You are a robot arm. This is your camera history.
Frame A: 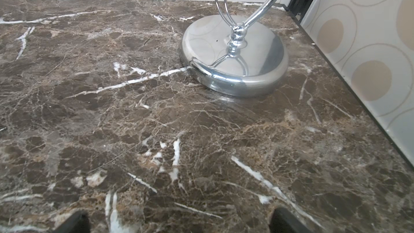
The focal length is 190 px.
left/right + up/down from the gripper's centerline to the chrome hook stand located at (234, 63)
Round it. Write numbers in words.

Right seven centimetres; up three centimetres.

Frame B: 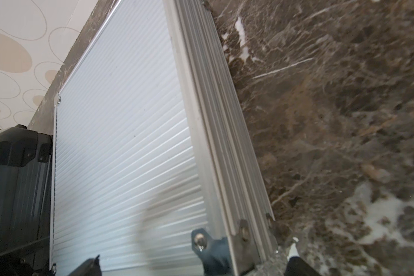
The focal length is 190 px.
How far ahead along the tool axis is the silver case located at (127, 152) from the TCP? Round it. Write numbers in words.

Seven centimetres.

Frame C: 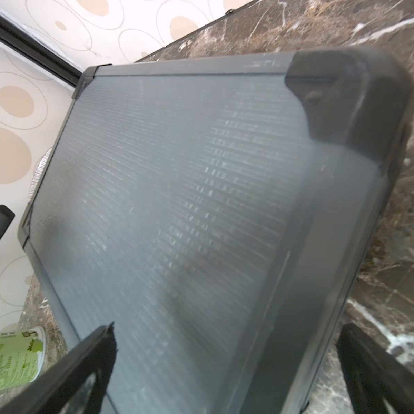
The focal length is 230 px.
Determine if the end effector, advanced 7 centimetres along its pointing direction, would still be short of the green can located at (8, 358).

Yes.

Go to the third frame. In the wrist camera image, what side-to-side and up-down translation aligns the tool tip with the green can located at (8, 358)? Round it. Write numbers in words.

Left thirty-one centimetres; down twenty-four centimetres.

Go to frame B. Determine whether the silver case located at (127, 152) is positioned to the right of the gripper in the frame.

No.

